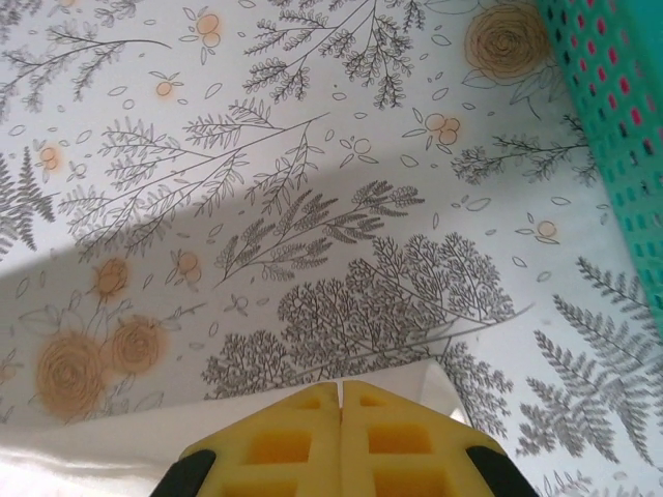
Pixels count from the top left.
1. What depth would a depth sensor at the camera report for pixel column 34, row 380? No need to be exact.
22cm, roughly.
2. How far away does pixel column 256, row 88 sit from the point where this was shot? No need to be exact.
21cm, roughly.
3. Can you tell how far pixel column 450, row 89 is from the camera? No need to be exact.
20cm or so.
4. Is pixel column 472, row 150 nearer the camera than pixel column 579, row 75, or is it the reverse?
Pixel column 579, row 75 is closer.
5. More than 50cm between the camera and pixel column 383, row 21?
no
6. From this vantage point, how far off is pixel column 416, row 211? No need to be exact.
19cm or so.
